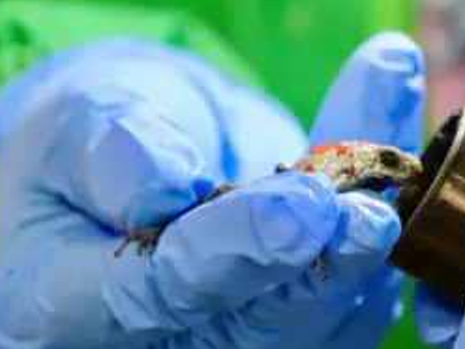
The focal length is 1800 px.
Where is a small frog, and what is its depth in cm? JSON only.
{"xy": [317, 160], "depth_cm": 30.5}
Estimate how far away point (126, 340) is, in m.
0.318
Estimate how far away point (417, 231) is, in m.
0.294
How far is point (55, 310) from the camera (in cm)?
31.9
